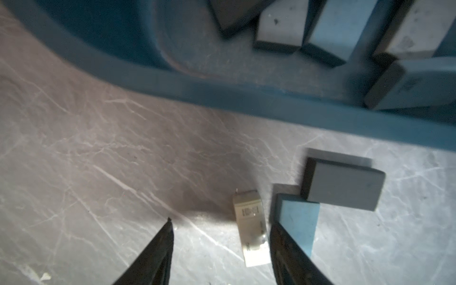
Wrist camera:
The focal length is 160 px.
The side-to-side move that centers the gripper on the pale eraser at (252, 227) is 0.018 m to the right.
The pale eraser at (252, 227) has a depth from the camera of 0.100 m.
